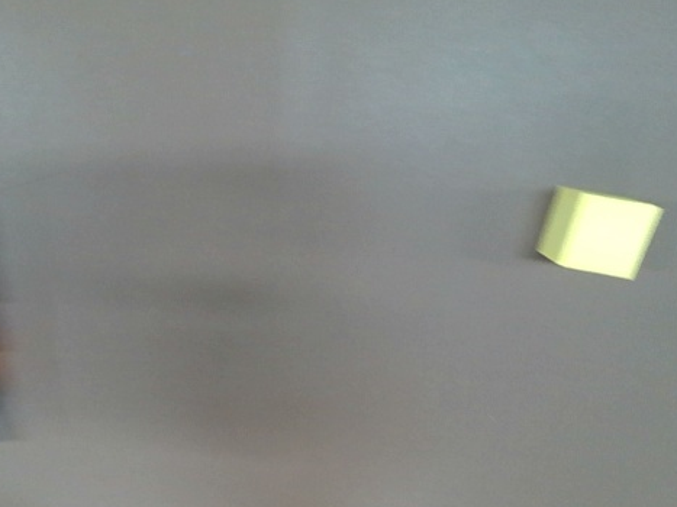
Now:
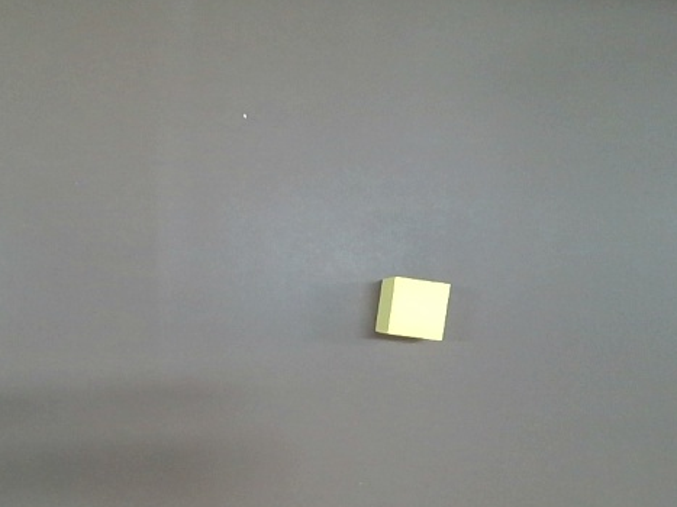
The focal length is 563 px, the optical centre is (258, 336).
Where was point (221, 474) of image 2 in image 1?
[336, 391]
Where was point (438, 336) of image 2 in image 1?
[627, 273]
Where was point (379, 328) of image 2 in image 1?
[544, 250]
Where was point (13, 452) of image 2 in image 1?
[124, 352]
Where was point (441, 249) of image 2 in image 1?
[648, 148]
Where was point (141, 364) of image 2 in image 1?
[255, 272]
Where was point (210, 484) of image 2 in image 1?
[324, 400]
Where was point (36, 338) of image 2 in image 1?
[143, 237]
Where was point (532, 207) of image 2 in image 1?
out of view
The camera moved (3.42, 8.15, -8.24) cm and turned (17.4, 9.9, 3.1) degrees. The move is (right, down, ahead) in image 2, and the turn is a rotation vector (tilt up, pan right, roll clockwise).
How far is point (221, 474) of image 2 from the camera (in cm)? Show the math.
Same point in image 1: (336, 391)
Lens distortion: small
With the camera's turn undone = (336, 391) rotated by (-17.4, -9.9, -3.1) degrees = (248, 572)
Shift in y = 572 - 474 = 98 px
Pixels from centre = 572 - 336 = 236 px
Depth = (focal length × move down - pixels from centre × move ahead) / shift = (563 × 8.15 - 236 × (-8.24)) / 98 = (4588.45 - (-1944.64)) / 98 = 6533.09 / 98 = 66.7 cm
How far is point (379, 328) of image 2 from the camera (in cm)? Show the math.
Same point in image 1: (544, 250)
Lens distortion: small
With the camera's turn undone = (544, 250) rotated by (-17.4, -9.9, -3.1) degrees = (429, 411)
Shift in y = 411 - 328 = 83 px
Pixels from centre = 411 - 336 = 75 px
Depth = (focal length × move down - pixels from centre × move ahead) / shift = (563 × 8.15 - 75 × (-8.24)) / 83 = (4588.45 - (-618)) / 83 = 5206.45 / 83 = 62.7 cm
